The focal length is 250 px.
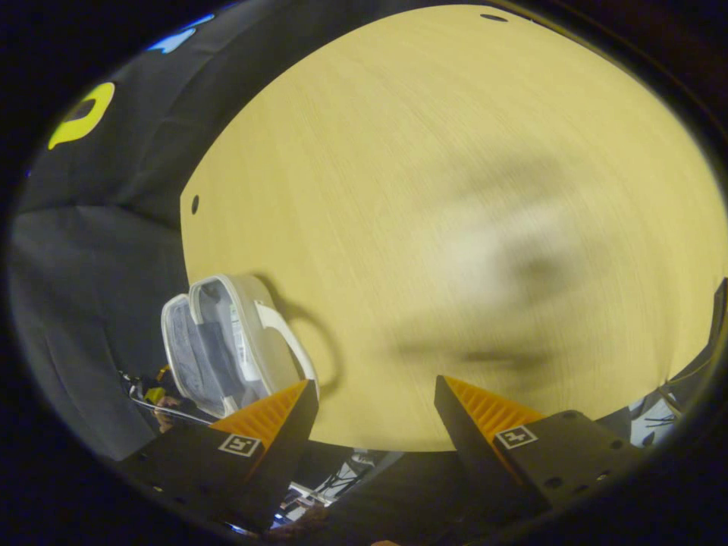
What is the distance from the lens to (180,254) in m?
0.881

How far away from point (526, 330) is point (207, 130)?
34.49 inches

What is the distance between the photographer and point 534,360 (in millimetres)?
157

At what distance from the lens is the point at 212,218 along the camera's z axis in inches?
17.14

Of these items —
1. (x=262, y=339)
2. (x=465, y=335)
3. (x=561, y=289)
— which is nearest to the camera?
(x=561, y=289)

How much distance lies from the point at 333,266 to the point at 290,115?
283 millimetres

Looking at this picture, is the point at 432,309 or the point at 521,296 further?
the point at 432,309

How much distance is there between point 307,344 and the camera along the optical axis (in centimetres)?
30.1

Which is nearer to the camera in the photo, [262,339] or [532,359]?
[532,359]

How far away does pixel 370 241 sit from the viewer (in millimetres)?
236

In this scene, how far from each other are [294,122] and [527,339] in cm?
41.6

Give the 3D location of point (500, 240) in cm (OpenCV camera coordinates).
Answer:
(10.9, -3.1, 17.1)

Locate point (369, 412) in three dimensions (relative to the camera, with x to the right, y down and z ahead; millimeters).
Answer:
(6, 199, 258)

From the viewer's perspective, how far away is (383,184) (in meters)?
0.223

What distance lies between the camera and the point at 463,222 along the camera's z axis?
18.6 centimetres

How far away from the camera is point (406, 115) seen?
7.88 inches

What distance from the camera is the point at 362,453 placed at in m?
1.050

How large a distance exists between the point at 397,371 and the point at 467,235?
0.544 ft

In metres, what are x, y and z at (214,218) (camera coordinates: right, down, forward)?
(-0.312, -0.130, 0.428)

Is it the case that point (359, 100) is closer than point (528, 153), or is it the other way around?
point (528, 153)

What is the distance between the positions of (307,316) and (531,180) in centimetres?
29.3

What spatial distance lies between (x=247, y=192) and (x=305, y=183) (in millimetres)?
143

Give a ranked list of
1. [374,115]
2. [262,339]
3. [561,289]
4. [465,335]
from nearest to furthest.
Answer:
1. [561,289]
2. [465,335]
3. [374,115]
4. [262,339]
